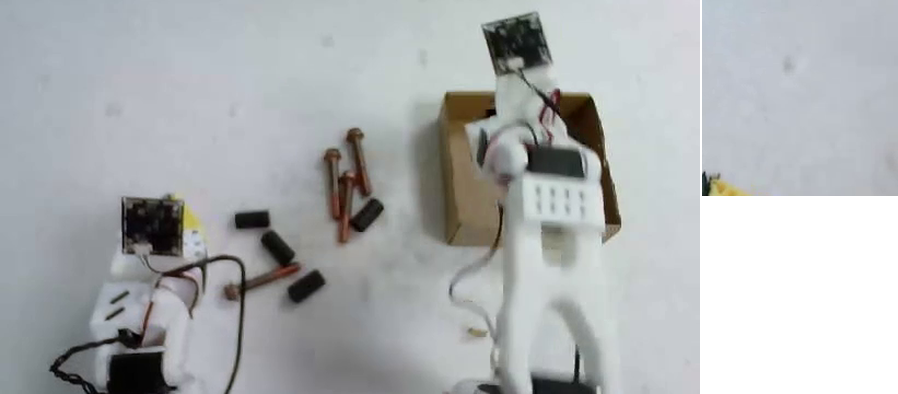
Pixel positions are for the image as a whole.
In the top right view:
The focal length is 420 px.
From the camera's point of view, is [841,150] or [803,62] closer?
[841,150]

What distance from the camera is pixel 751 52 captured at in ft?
1.049

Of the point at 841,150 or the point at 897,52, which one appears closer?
the point at 841,150

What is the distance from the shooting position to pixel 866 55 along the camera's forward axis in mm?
307

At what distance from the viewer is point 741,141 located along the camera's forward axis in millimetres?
260

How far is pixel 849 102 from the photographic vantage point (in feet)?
0.908

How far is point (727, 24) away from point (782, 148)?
0.140 metres

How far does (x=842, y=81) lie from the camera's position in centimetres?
29.0

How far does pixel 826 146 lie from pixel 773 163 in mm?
33

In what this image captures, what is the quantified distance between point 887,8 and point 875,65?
0.068 metres

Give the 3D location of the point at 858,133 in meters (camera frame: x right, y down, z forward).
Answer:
(0.035, 0.021, 0.260)

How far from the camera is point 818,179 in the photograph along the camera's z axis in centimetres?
23.9

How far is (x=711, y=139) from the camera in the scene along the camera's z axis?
263 millimetres

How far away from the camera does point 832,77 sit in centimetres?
29.3

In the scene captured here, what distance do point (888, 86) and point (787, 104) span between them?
65 mm

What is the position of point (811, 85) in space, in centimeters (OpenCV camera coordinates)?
(0.7, -0.8, 28.9)
